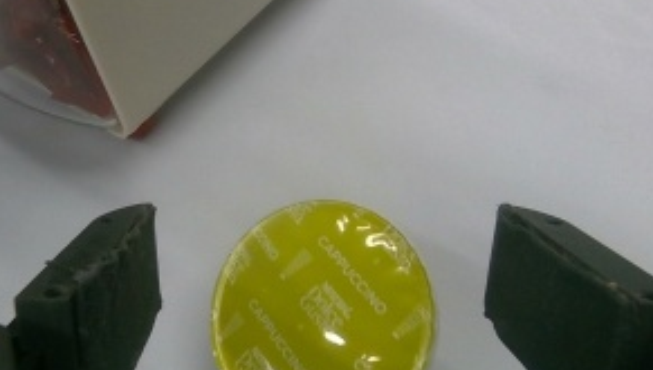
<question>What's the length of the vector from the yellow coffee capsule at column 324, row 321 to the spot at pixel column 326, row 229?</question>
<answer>About 2cm</answer>
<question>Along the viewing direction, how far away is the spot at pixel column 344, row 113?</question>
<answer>About 19cm</answer>
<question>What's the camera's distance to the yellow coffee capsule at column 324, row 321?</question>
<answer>About 11cm</answer>
